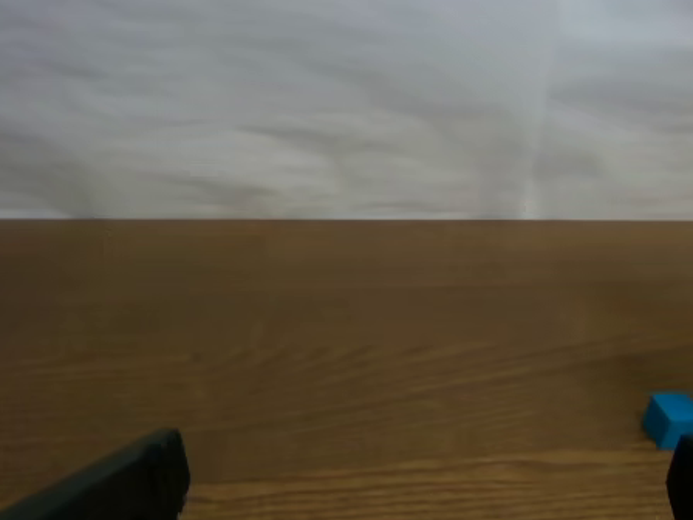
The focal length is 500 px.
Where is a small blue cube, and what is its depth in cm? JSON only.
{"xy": [675, 417], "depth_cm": 33.0}
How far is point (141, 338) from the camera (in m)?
0.401
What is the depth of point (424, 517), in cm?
28.0
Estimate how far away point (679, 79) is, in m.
0.615
